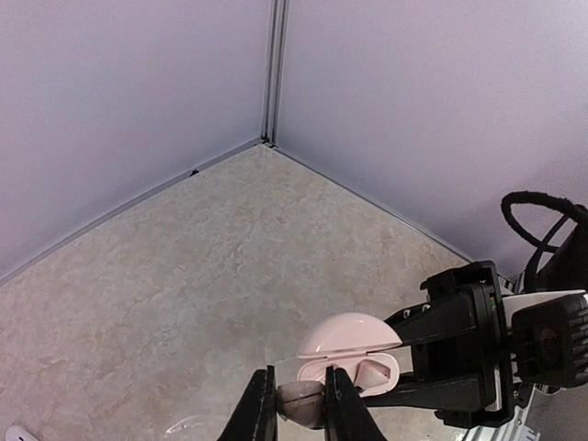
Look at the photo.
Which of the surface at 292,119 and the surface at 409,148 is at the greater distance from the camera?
the surface at 292,119
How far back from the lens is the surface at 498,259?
60.8 cm
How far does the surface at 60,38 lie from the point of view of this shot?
35.3 cm
